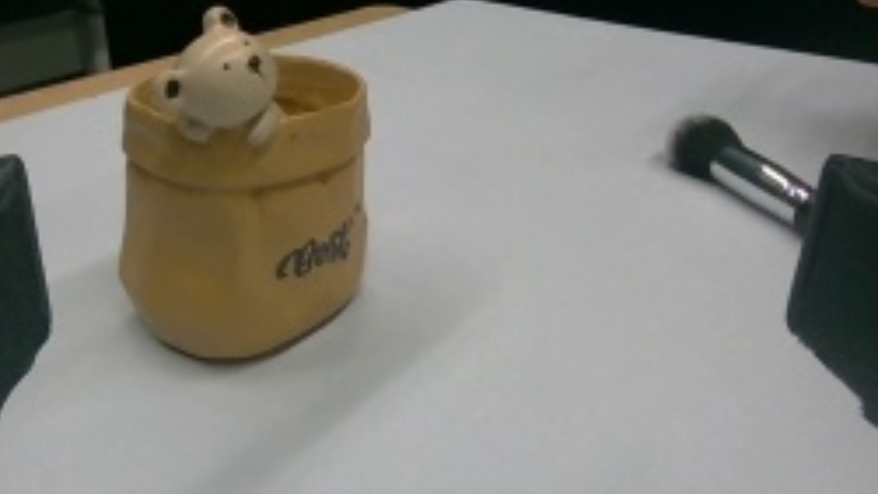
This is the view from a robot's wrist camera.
Determine the physical width of the cup. In mm, please.
=> Best guess: 73 mm.
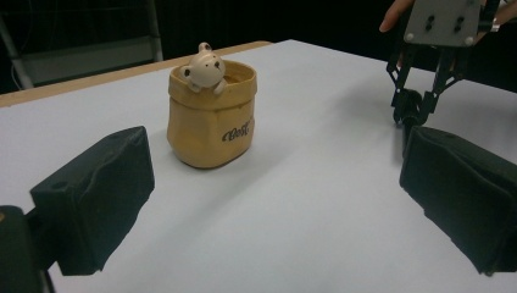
Determine the physical width of the pot. In mm, please.
=> Best guess: 74 mm.
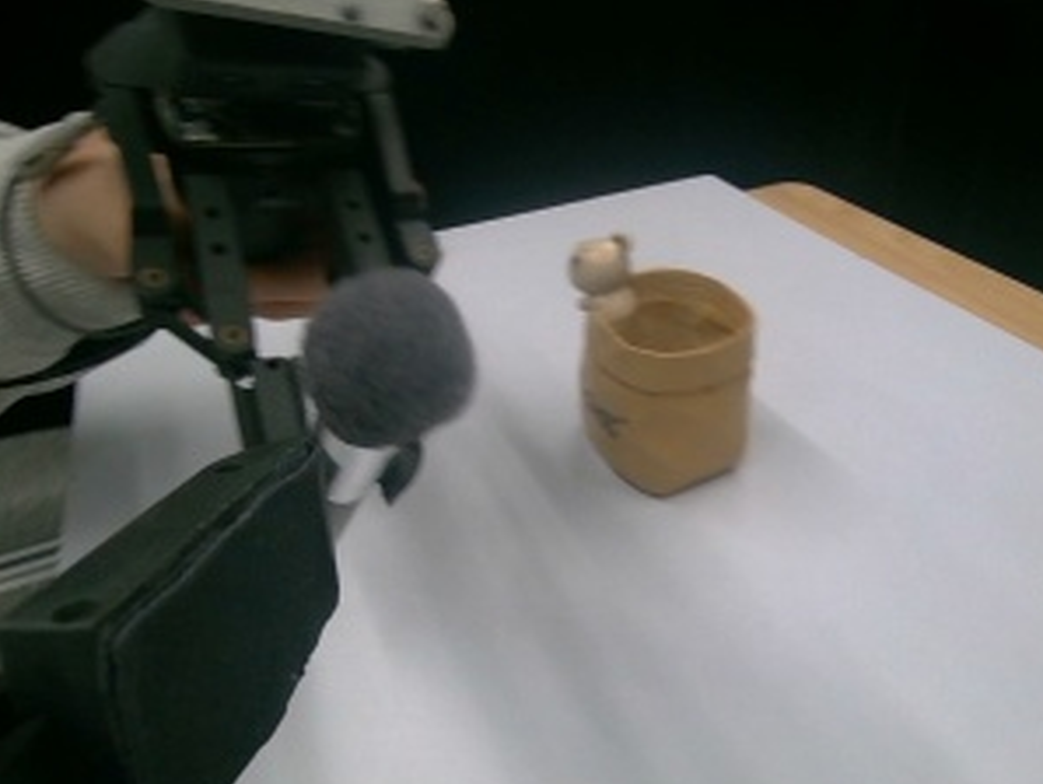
Determine the physical width of the small tan pouch. In mm, please.
=> Best guess: 76 mm.
